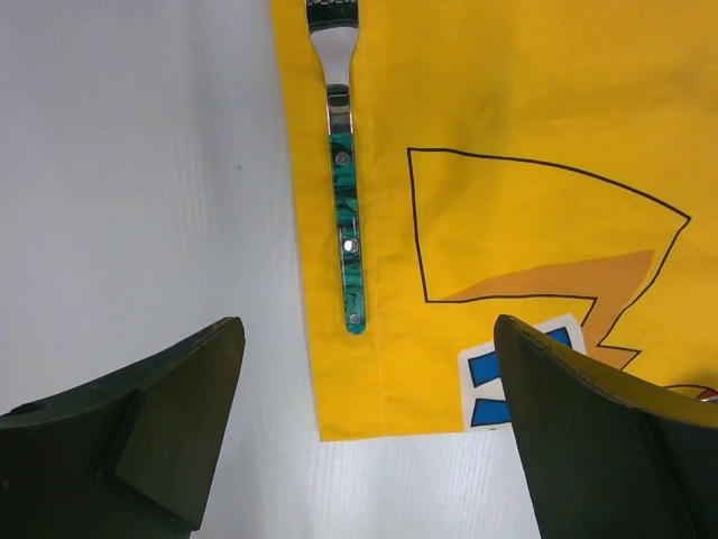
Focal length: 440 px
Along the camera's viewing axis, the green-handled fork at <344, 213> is 230 millimetres out.
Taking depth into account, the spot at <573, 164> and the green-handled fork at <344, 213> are 124 millimetres apart.
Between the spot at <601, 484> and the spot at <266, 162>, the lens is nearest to the spot at <601, 484>.
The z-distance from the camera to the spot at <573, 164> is 231 millimetres.
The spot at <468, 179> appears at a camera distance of 232 millimetres.
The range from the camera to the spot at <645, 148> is 228 millimetres.
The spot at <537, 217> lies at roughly 241 millimetres from the camera.
